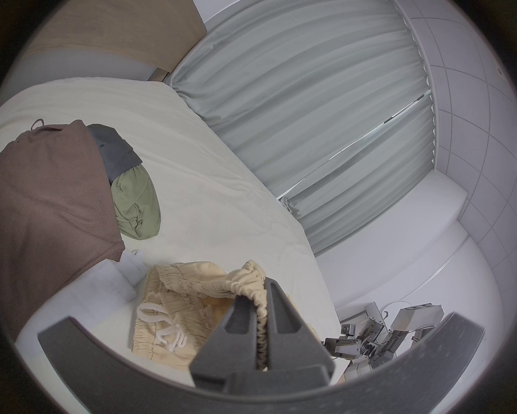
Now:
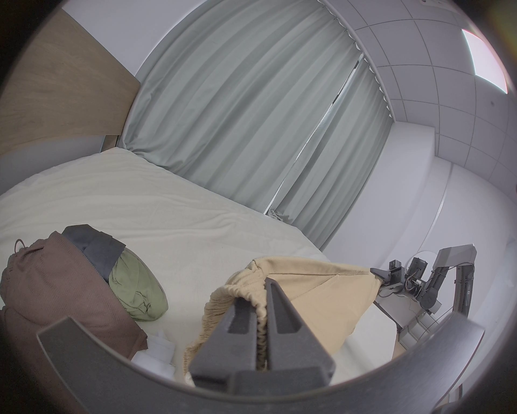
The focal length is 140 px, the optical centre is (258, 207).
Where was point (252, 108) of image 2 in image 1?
[306, 94]
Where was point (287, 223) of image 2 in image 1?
[294, 216]
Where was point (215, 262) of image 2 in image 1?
[218, 215]
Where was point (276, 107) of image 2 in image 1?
[330, 102]
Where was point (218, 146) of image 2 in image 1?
[260, 116]
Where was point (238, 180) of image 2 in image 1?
[266, 156]
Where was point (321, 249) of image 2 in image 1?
[316, 255]
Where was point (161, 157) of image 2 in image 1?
[202, 107]
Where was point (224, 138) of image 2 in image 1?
[268, 111]
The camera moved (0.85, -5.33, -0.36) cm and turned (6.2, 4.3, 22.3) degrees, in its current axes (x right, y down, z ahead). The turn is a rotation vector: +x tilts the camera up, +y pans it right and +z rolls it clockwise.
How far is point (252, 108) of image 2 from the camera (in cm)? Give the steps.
In image 1: (306, 94)
Lens distortion: too large to triangulate
Depth ~ 95.9 cm
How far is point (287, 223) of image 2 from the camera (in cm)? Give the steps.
In image 1: (294, 216)
Lens distortion: small
Corrected for the turn = (294, 216) rotated by (-6.2, -4.3, -22.3) degrees = (287, 218)
Shift in y = 218 - 223 = -5 px, too small to triangulate
Depth ~ 163.4 cm
